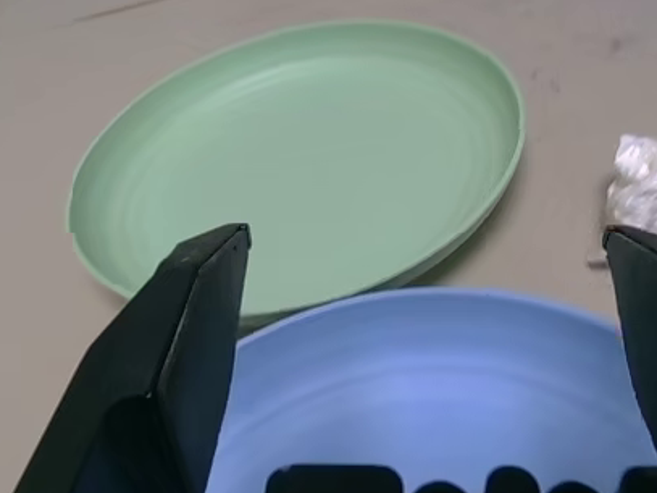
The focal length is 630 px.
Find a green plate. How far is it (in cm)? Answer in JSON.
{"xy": [362, 141], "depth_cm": 28.1}
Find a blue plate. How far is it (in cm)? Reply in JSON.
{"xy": [431, 383], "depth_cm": 18.4}
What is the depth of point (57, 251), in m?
0.269
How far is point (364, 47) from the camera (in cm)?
32.1
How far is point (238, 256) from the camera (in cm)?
11.7
